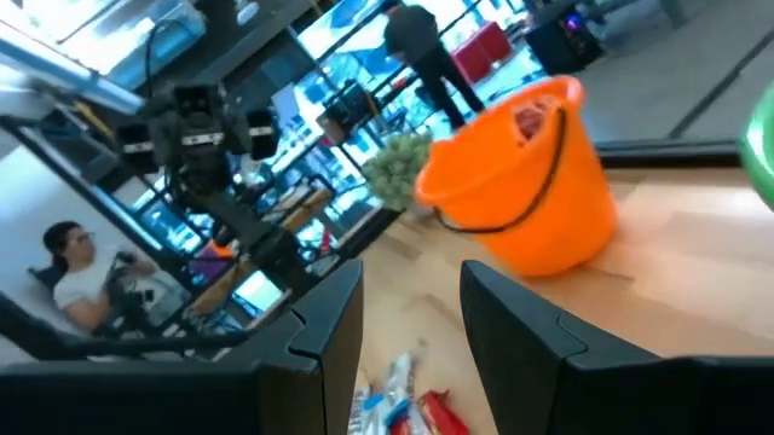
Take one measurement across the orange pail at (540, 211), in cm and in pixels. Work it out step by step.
Actual span ≈ 18.0 cm
Endpoints: (482, 113), (573, 265)
Span in pixels = √((573 - 482)² + (265 - 113)²) = 177 px
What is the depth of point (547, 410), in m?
0.062
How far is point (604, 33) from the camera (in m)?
3.397
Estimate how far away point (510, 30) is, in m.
3.767
